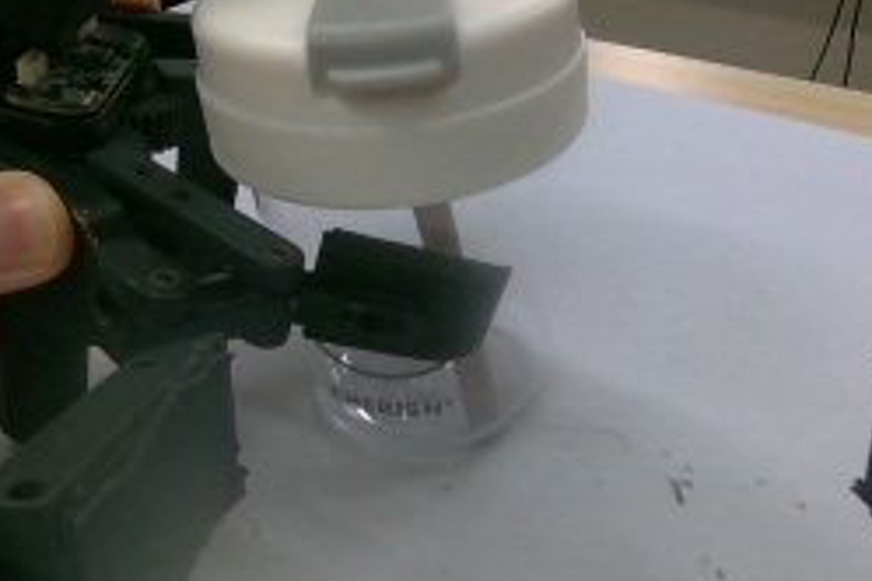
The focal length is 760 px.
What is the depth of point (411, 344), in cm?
14.8
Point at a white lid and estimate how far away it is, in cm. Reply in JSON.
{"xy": [393, 50], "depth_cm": 12.7}
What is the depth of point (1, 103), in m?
0.138
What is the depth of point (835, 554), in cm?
17.6
